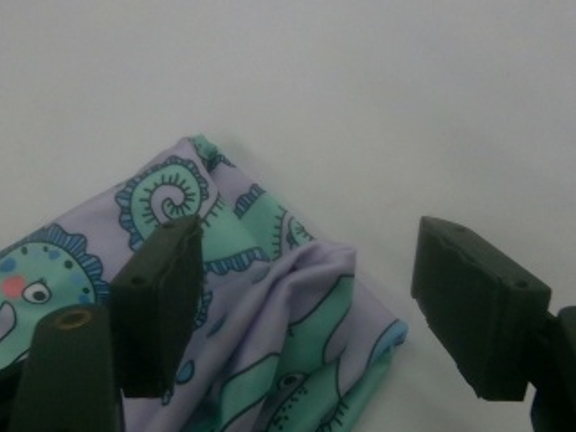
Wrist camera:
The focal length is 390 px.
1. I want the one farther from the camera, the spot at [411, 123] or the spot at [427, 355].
The spot at [411, 123], by depth.
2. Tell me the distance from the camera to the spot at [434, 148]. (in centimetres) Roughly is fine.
16 cm or so.
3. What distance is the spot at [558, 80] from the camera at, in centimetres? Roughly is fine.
It's roughly 16 cm from the lens.
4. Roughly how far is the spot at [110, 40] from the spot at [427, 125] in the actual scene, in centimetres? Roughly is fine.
Close to 16 cm.
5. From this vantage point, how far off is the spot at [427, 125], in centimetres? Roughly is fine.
Maybe 16 cm.
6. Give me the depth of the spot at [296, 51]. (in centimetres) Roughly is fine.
Looks like 17 cm.
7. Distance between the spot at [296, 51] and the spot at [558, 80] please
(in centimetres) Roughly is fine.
Looks like 11 cm.
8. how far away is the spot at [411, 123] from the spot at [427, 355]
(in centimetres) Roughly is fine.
I'd say 9 cm.
